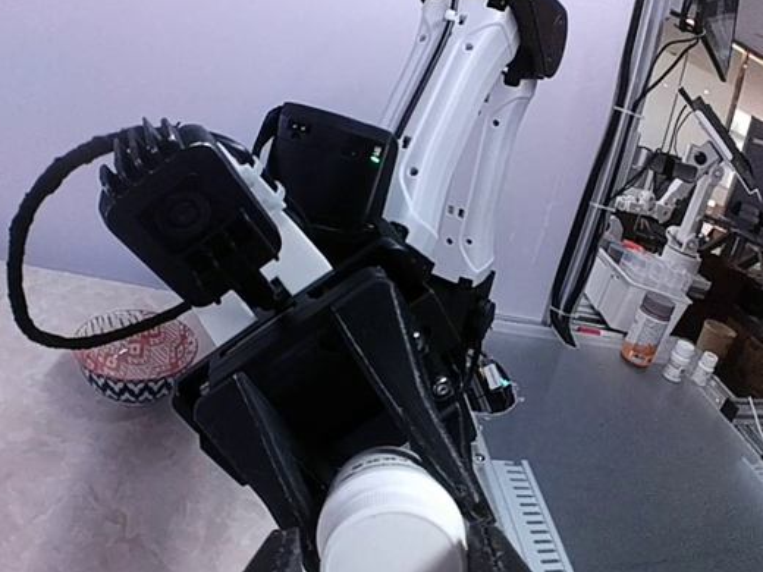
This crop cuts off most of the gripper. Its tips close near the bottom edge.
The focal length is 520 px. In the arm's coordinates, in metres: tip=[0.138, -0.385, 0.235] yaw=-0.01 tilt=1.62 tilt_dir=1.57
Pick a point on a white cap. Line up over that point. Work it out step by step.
White cap: at (391, 527)
Where the gripper would land: (383, 548)
Gap right in the picture: about -0.001 m
Gap up in the picture: about -0.003 m
Picture right, in the arm's axes = (cos(yaw), sin(yaw)) = (cos(-0.01), sin(-0.01)) = (1.000, -0.010)
Picture up, in the arm's axes = (-sin(yaw), cos(yaw)) = (0.010, 1.000)
Move = gap right * picture right + gap up * picture up = -0.001 * (1.000, -0.010) + (-0.003) * (0.010, 1.000) = (-0.001, -0.003) m
New position = tip + move = (0.138, -0.385) + (-0.001, -0.003) = (0.137, -0.388) m
Distance to move = sqrt((-0.001)^2 + (-0.003)^2) = 0.003 m
Lined up before the move (within 0.02 m)? 0.003 < 0.02, so yes
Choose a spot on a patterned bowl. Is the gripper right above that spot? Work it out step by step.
Patterned bowl: at (122, 361)
Where the gripper would land: (383, 548)
Gap right in the picture: about -0.216 m
Gap up in the picture: about 0.334 m
Picture right, in the arm's axes = (cos(yaw), sin(yaw)) = (cos(-0.01), sin(-0.01)) = (1.000, -0.010)
Picture up, in the arm's axes = (-sin(yaw), cos(yaw)) = (0.010, 1.000)
Move = gap right * picture right + gap up * picture up = -0.216 * (1.000, -0.010) + 0.334 * (0.010, 1.000) = (-0.213, 0.336) m
New position = tip + move = (0.138, -0.385) + (-0.213, 0.336) = (-0.075, -0.049) m
Distance to move = sqrt((-0.213)^2 + 0.336^2) = 0.398 m
Lined up (within 0.02 m)? 0.398 >= 0.02, so no
